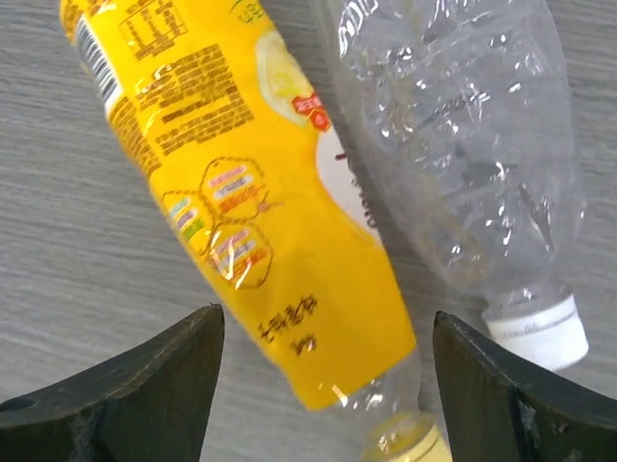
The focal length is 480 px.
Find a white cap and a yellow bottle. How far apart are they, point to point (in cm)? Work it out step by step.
White cap: pixel (538, 331), depth ≈ 16.3 cm
Yellow bottle: pixel (240, 199), depth ≈ 15.8 cm
Offset across the image ≈ 11.0 cm
Depth offset = 16.3 - 15.8 = 0.5 cm
Straight-line distance = √(offset across the image² + depth offset²) = √(11.0² + 0.5²) = 11.0 cm
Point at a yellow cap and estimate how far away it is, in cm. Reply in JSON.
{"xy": [405, 455], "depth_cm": 16.9}
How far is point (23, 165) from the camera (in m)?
0.23
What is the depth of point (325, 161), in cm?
16.8
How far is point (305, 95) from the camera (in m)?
0.17
